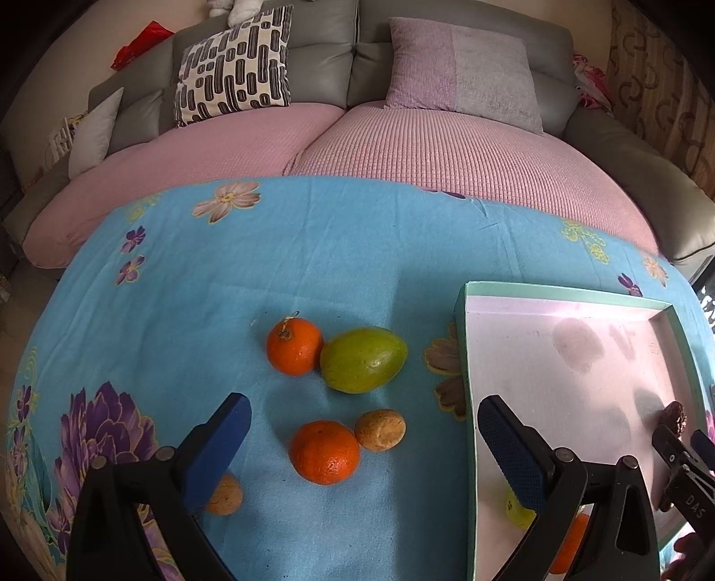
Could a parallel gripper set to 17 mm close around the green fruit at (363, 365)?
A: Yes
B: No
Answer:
B
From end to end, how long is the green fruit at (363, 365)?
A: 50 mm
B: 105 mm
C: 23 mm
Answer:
A
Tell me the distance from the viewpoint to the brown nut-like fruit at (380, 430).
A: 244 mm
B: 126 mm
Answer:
B
